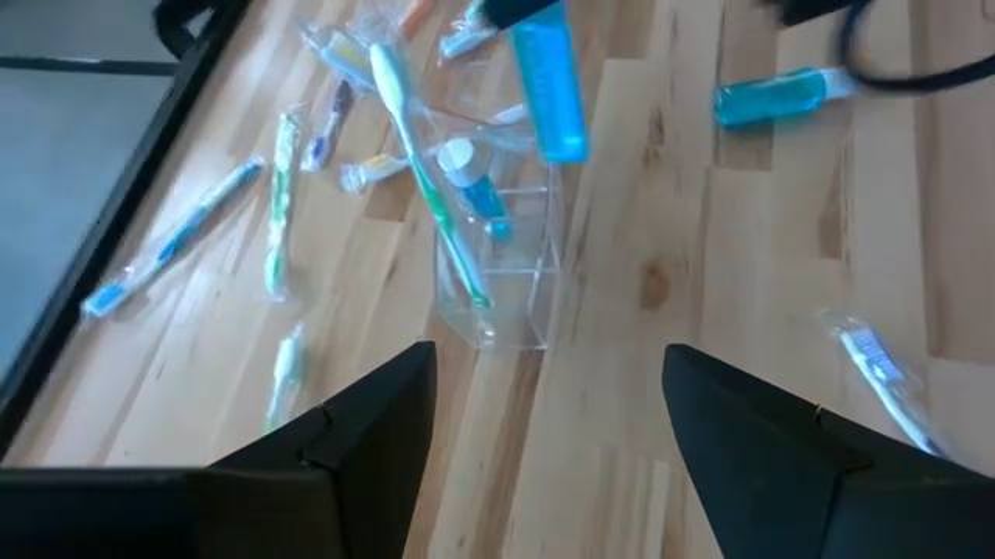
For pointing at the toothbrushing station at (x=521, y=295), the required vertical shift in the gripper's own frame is down.
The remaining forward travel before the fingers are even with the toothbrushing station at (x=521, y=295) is 0.24 m.
